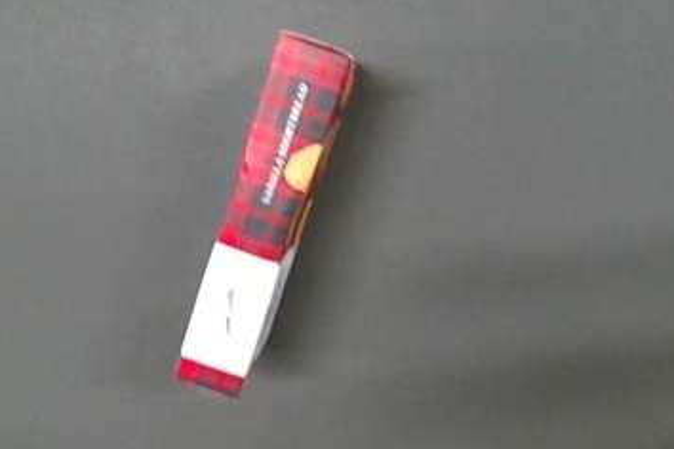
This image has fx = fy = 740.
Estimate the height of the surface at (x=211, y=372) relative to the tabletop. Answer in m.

roughly 0.100 m

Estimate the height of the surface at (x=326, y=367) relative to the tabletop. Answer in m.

roughly 0.000 m

